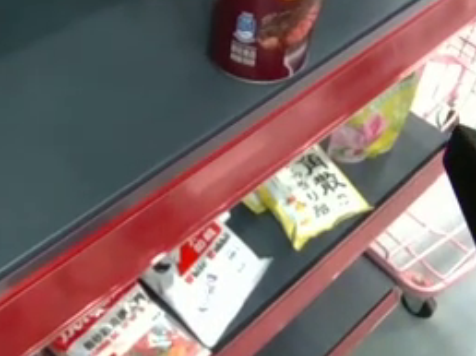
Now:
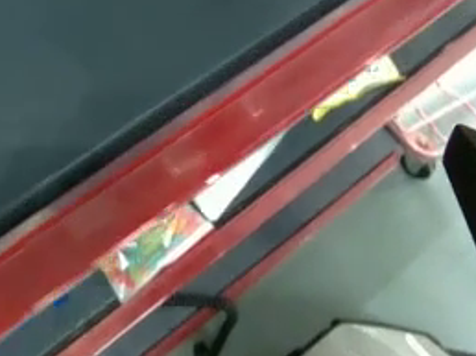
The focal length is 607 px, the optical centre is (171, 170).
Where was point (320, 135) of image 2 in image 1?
[303, 262]
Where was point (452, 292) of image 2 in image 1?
out of view
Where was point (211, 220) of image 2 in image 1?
[208, 347]
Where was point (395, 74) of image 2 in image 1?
[365, 204]
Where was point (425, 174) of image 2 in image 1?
[427, 312]
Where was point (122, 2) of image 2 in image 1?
[98, 122]
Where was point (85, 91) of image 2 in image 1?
[71, 180]
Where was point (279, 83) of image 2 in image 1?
[217, 170]
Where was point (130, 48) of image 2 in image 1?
[103, 150]
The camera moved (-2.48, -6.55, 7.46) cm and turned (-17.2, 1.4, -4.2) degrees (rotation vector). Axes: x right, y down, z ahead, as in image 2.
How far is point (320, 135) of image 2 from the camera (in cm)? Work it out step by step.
In image 1: (303, 262)
Lens distortion: small
With the camera's turn undone = (303, 262) rotated by (17.2, -1.4, 4.2) degrees = (287, 87)
Shift in y = 87 - 135 = -48 px
Pixels from centre = 87 - 170 = -83 px
Depth = (focal length · move down - pixels from centre · move ahead) / shift = (607 · (-6.55) - (-83) · 7.46) / (-48) = (-3975.85 - (-619.18)) / (-48) = -3356.67 / (-48) = 69.9 cm
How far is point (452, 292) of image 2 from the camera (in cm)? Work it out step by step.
In image 1: out of view, so can't triangulate
Estimated depth ≈ 122.5 cm
